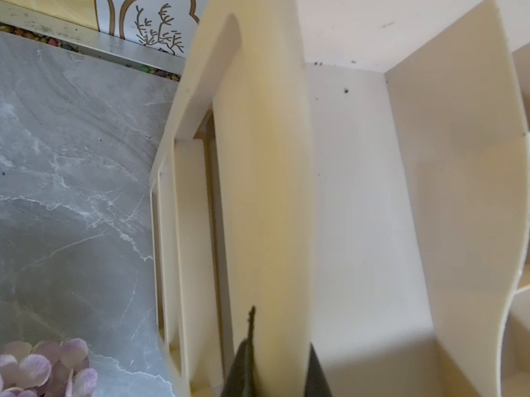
How far is the organizer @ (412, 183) in front of your fingers, counting only the direction they point?
[A] 3.0cm
[B] 10.2cm
[C] 1.6cm
[D] 5.5cm
Answer: [B] 10.2cm
For alignment with the organizer, how should the TCP move sideways and vertically in the tool frame?
[A] right by 8.2cm and up by 0.1cm
[B] left by 8.2cm and up by 0.1cm
Answer: [A] right by 8.2cm and up by 0.1cm
